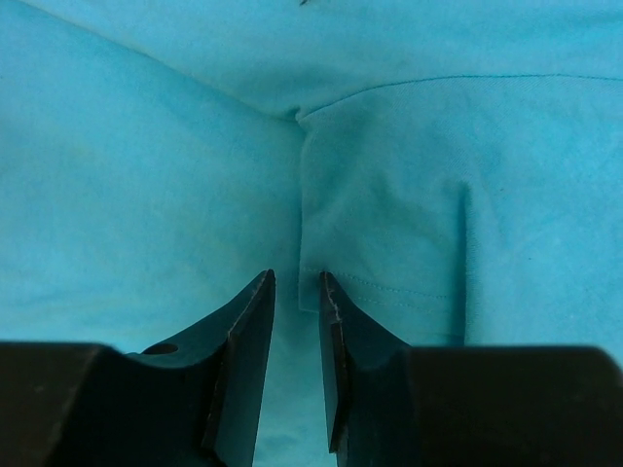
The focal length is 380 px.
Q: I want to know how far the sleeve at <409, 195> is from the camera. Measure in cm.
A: 12 centimeters.
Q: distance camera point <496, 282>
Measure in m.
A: 0.13 meters.
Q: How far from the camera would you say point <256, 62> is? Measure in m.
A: 0.12 meters.
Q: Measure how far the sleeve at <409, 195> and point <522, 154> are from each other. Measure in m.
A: 0.04 meters.
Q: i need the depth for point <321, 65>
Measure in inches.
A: 5 inches.
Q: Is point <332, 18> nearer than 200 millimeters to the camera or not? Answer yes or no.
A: Yes.
